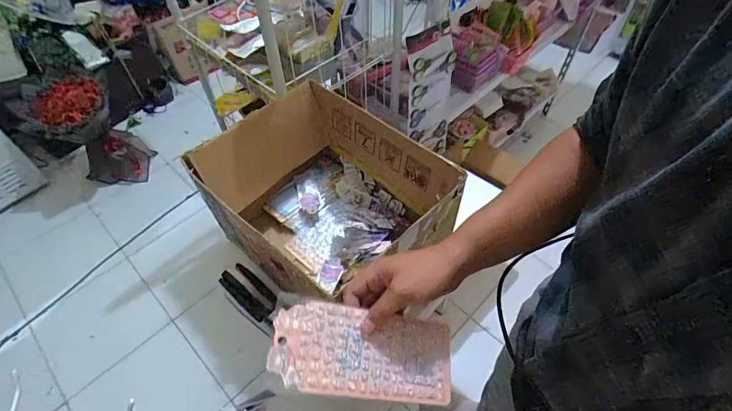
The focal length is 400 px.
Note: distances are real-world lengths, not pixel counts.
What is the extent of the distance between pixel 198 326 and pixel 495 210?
1356 mm

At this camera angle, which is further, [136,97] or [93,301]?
[136,97]

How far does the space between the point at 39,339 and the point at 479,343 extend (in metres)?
1.547

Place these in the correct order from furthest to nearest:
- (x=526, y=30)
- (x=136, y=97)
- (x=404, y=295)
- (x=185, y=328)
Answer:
(x=136, y=97), (x=185, y=328), (x=526, y=30), (x=404, y=295)

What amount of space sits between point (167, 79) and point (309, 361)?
2.126 meters

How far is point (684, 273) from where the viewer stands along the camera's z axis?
0.250 metres

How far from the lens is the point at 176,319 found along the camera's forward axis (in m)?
1.497

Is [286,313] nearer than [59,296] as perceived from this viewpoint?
Yes

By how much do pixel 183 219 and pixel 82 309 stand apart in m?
0.481

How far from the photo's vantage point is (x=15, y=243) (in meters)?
1.676

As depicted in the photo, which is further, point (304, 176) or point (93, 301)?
point (93, 301)

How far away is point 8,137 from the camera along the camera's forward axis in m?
1.672

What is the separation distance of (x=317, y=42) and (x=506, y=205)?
0.586 meters

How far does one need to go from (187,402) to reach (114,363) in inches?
12.37

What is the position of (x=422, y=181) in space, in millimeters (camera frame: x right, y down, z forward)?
(105, -45, 752)

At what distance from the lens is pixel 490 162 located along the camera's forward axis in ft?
5.339

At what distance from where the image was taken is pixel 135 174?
1919 mm

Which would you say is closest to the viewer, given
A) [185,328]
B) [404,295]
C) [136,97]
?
[404,295]

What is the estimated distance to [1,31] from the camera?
64.98 inches

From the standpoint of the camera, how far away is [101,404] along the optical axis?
1.329 meters

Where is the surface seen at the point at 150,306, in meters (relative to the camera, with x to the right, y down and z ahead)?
(-0.820, 0.385, 1.527)

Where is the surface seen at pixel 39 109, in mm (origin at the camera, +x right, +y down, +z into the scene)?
(-1212, -355, 1493)

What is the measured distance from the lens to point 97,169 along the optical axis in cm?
180.0
